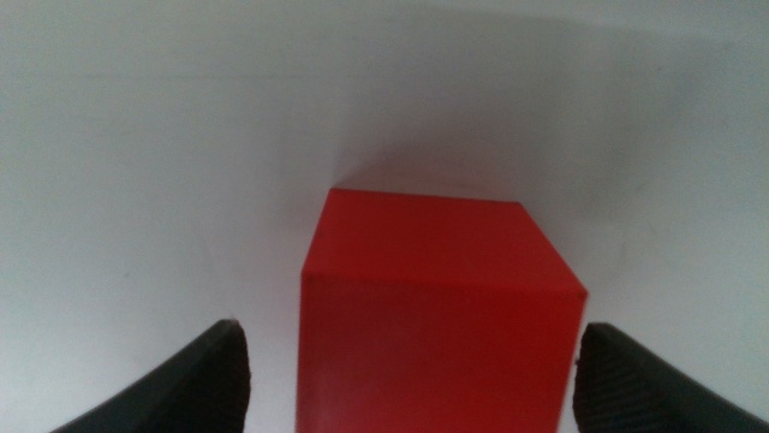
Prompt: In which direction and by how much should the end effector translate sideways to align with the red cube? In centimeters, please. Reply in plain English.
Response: Estimate: 0.5 centimetres to the right.

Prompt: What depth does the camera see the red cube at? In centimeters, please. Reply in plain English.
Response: 9.5 centimetres, roughly.

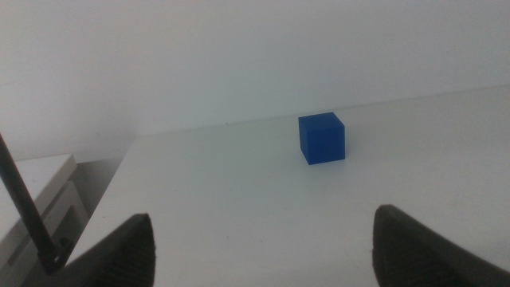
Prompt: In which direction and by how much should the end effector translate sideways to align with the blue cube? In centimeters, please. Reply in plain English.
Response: Estimate: 8.4 centimetres to the right.

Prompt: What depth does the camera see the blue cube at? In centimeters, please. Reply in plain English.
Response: 47.2 centimetres, roughly.

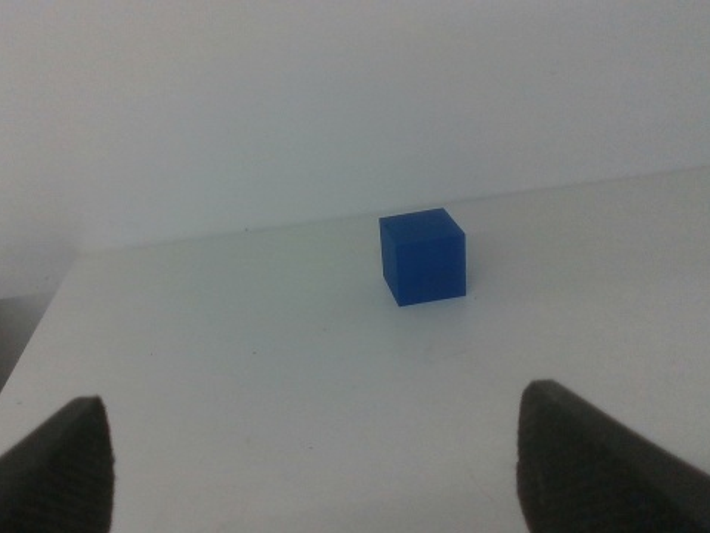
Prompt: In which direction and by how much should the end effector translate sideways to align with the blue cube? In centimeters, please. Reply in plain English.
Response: Estimate: 8.4 centimetres to the right.

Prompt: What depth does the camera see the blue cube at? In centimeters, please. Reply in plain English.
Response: 47.3 centimetres, roughly.

